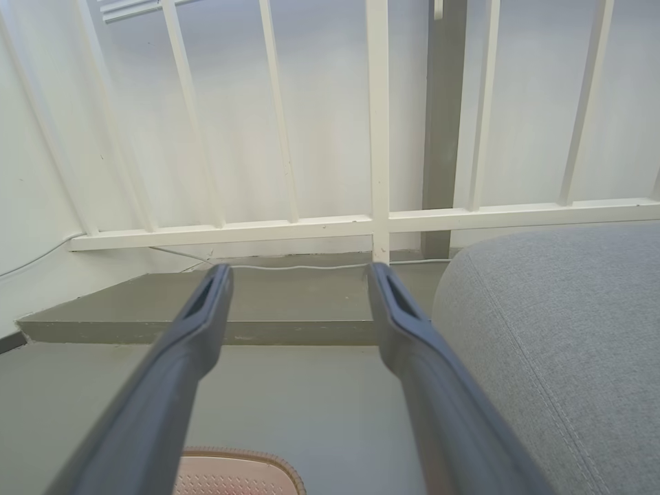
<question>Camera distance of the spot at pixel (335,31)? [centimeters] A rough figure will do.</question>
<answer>84 cm or so.</answer>
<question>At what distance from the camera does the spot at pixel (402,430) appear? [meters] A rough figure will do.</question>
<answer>It's about 0.61 m away.</answer>
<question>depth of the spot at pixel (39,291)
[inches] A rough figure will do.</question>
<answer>I'd estimate 34 in.</answer>
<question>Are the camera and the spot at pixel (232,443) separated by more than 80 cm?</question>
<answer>no</answer>
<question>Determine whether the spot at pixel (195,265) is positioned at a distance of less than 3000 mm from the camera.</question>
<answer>yes</answer>
